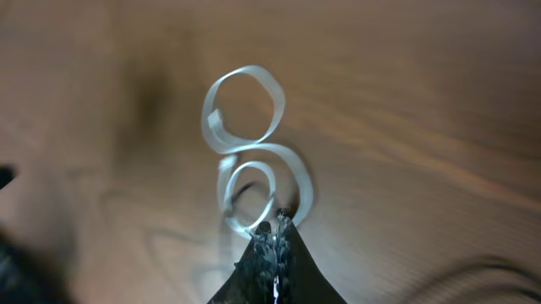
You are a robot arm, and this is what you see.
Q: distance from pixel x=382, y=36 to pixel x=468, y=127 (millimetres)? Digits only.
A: 131
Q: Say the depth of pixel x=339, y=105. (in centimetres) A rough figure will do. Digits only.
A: 31
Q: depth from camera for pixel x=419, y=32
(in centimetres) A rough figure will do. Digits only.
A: 29
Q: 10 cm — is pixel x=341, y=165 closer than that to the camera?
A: No.
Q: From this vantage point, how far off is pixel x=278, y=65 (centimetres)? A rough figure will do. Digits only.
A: 35
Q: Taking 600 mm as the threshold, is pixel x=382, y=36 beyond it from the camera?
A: No.
